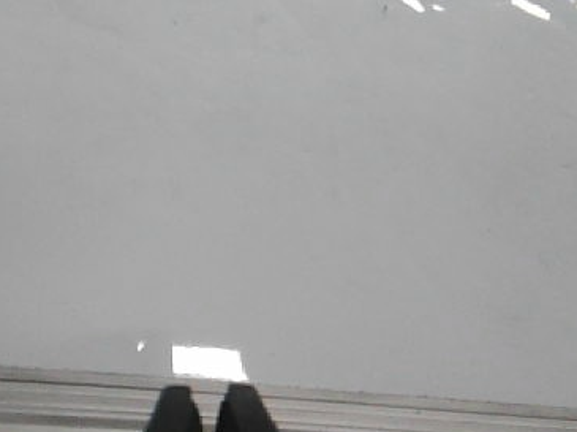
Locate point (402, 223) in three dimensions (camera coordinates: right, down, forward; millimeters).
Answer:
(28, 2, 200)

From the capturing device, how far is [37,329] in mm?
173

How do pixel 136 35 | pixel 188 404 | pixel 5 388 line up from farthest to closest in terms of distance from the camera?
pixel 136 35
pixel 5 388
pixel 188 404

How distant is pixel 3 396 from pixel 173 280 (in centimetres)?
4.6

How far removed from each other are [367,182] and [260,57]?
0.041m

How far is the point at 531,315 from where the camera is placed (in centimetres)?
20.6

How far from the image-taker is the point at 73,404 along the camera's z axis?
169 millimetres

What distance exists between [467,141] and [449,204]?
18 mm

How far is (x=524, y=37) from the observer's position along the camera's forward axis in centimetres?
21.7

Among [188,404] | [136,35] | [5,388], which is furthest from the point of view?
[136,35]

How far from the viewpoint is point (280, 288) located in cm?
19.0

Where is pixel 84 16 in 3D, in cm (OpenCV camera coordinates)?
(-4.9, -4.8, 18.5)

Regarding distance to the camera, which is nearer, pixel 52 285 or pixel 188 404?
pixel 188 404

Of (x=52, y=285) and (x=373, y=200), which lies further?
(x=373, y=200)

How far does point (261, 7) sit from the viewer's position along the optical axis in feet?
0.649

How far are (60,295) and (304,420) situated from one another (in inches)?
2.48

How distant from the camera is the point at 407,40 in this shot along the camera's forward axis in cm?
20.8

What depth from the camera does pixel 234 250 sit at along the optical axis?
7.39 inches

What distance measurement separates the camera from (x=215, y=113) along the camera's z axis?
19.1 centimetres

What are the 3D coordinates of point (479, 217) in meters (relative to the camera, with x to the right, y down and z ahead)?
(0.049, 0.000, 0.206)

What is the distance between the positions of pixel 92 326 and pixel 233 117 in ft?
0.200

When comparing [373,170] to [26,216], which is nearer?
[26,216]
